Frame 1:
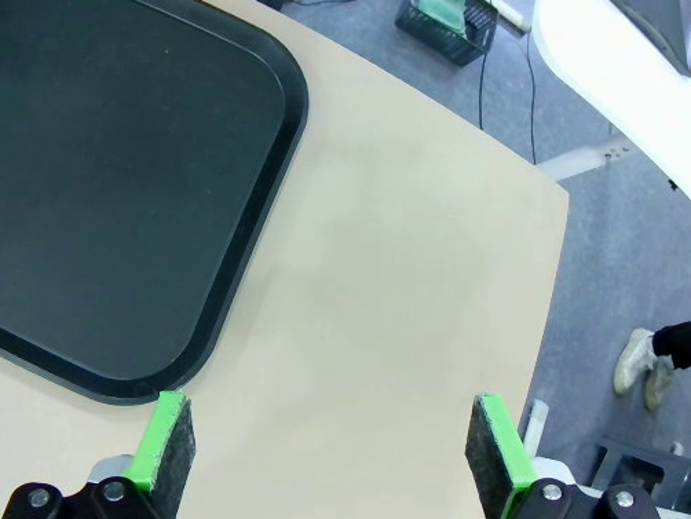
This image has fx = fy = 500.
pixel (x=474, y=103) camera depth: 5.0 ft
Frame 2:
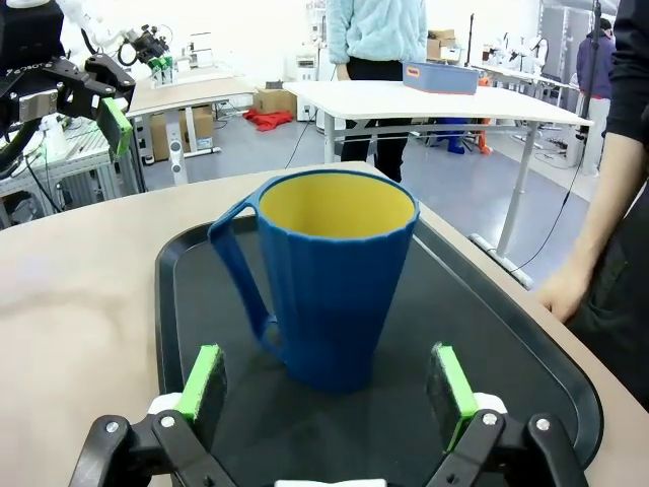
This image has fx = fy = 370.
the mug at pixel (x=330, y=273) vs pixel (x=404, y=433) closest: the mug at pixel (x=330, y=273)
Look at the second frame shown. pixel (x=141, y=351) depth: 0.8 ft
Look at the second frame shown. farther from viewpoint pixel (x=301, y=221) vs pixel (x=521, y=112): pixel (x=521, y=112)
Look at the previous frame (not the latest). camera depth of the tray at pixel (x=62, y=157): 0.9 ft
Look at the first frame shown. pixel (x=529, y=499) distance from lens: 0.3 ft
